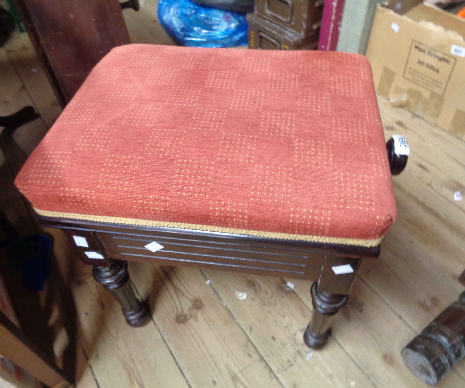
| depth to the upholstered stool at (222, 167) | 719 millimetres |
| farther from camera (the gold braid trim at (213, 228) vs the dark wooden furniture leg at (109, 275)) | the dark wooden furniture leg |
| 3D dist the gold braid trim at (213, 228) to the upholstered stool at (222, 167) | 86 millimetres |
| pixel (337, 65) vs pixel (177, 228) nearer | pixel (177, 228) |
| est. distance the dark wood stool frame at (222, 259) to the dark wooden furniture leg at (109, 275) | 204 millimetres |
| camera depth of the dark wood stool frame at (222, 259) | 790 millimetres |
